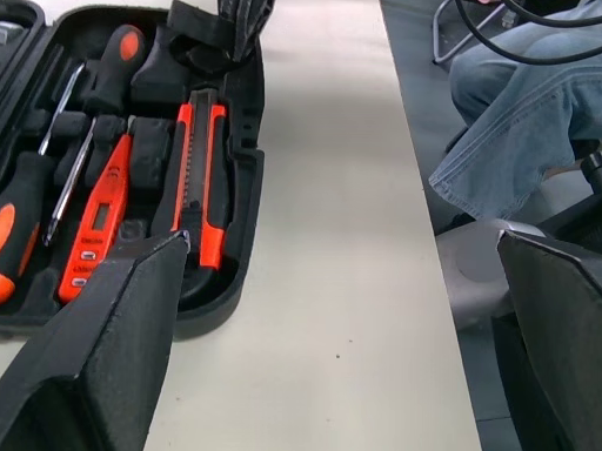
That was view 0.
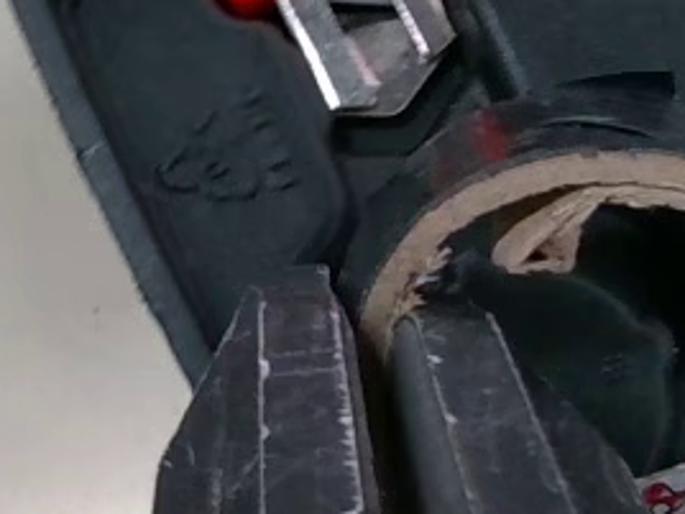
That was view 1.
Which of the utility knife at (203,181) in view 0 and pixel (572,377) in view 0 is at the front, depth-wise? pixel (572,377) in view 0
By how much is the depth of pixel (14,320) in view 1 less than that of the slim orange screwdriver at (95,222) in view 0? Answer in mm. 91 millimeters
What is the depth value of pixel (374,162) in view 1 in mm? 120 millimeters
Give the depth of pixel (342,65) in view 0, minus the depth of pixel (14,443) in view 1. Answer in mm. 228 millimeters
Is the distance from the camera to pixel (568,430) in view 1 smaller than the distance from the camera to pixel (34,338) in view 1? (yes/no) yes
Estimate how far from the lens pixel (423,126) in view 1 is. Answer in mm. 122 millimeters
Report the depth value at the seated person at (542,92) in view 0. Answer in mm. 769 millimeters
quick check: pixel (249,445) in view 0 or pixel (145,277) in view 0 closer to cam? pixel (145,277) in view 0
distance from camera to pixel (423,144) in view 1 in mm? 119 millimeters
